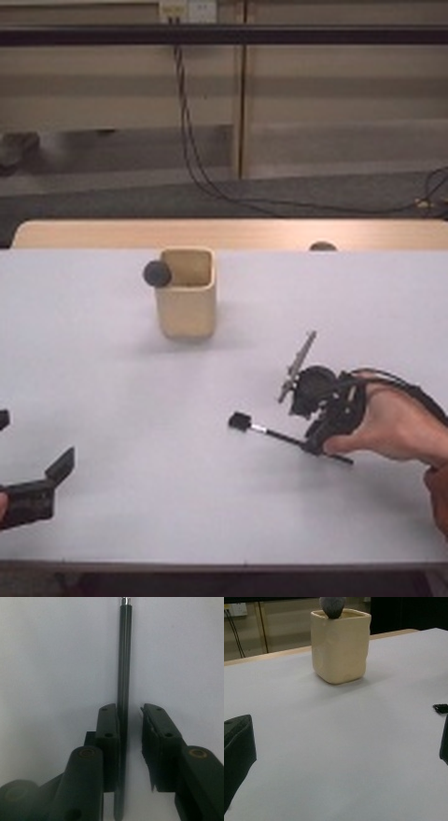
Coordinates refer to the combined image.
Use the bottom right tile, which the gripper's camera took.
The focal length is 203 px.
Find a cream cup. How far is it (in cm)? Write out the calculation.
Location: (341, 647)
Endpoints: (341, 616), (341, 683)
Size in pixels = 683 − 616 = 67 px
True size ≈ 10.8 cm
Distance from the camera = focal length × true size ÷ size in pixels = 203 × 10.8 ÷ 67 = 32.7 cm
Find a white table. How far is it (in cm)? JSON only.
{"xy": [292, 713], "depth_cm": 28.9}
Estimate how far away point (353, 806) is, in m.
0.17
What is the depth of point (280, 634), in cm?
152.1
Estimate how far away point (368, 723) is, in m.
0.27
